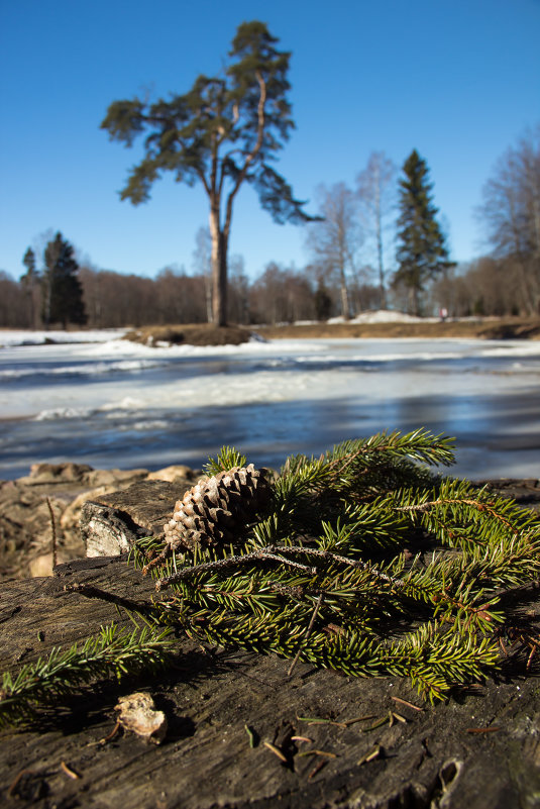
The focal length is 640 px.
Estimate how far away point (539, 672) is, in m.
0.321
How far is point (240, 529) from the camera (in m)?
0.384
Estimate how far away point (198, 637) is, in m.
0.340
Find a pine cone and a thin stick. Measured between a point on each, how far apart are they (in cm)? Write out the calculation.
Pine cone: pixel (218, 508), depth ≈ 37.1 cm
Thin stick: pixel (275, 558), depth ≈ 34.1 cm
Offset across the image ≈ 3.9 cm
Depth offset = 37.1 - 34.1 = 3.0 cm
Straight-line distance = sqrt(offset across the image^2 + depth offset^2) = sqrt(3.9^2 + 3.0^2) = 4.9 cm
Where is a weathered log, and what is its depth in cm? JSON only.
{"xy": [127, 516], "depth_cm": 49.2}
